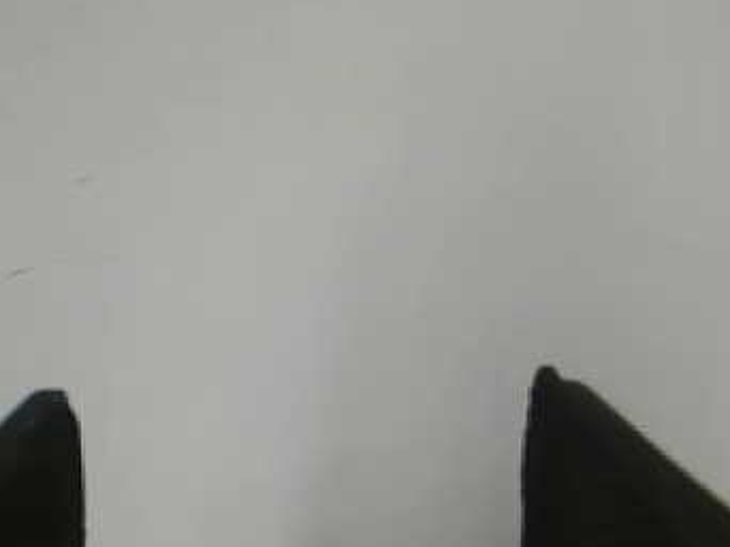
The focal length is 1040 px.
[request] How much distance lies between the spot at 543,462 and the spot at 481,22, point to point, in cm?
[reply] About 35.8 cm apart.
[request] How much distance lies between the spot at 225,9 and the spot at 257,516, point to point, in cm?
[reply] About 22.4 cm apart.
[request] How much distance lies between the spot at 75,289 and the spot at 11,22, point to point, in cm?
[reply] About 13.9 cm apart.
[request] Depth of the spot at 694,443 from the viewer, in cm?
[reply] I'd estimate 35.6 cm.
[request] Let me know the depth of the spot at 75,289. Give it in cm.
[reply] It's about 37.4 cm away.
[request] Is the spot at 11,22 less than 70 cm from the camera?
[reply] Yes
